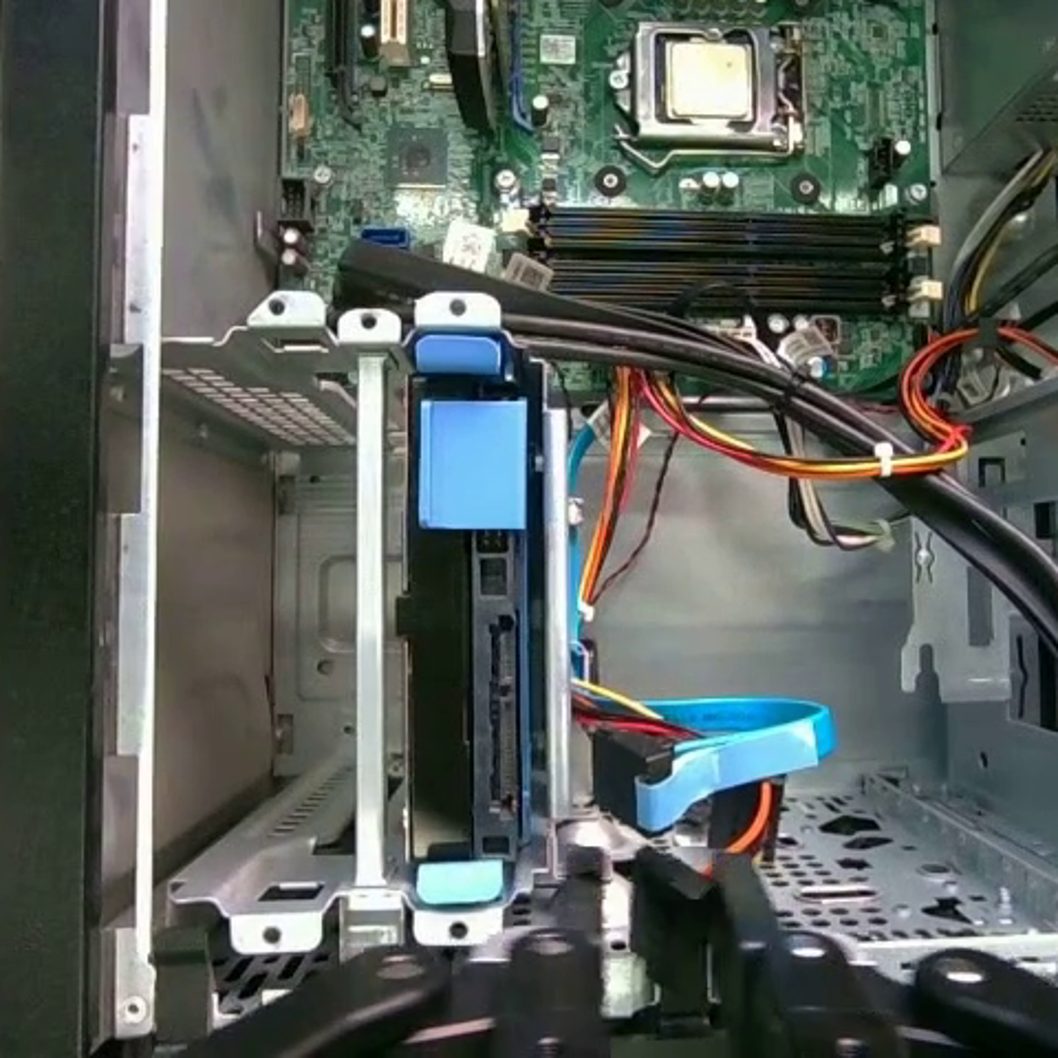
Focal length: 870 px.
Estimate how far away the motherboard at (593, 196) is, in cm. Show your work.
Physical span ≈ 24.0 cm
Edges: (283, 196), (929, 196)
Span in pixels = 929 − 283 = 646 px
Depth = focal length × physical span ÷ span in pixels = 870 × 24.0 ÷ 646 = 32.3 cm
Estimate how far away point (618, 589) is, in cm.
33.2
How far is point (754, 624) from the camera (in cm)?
33.7
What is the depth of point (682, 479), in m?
0.339
